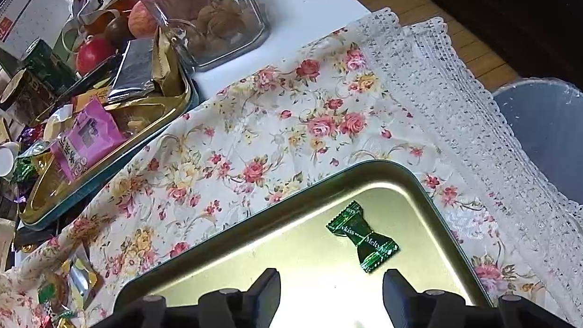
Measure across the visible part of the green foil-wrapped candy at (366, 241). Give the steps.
Physical size ~ 5.8 cm
Endpoints: (340, 211), (384, 262)
Size in the image = sqrt((384 - 340)**2 + (262 - 211)**2) = 67 px
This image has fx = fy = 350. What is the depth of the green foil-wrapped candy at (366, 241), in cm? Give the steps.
Depth = focal length * physical size / size in the image = 350 * 5.8 / 67 = 30.3 cm
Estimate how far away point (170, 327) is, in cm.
8.2
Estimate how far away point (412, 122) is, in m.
0.33
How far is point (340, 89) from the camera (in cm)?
36.9
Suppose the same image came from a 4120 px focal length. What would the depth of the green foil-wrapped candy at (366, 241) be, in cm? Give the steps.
Depth = focal length * physical size / size in the image = 4120 * 5.8 / 67 = 356.7 cm
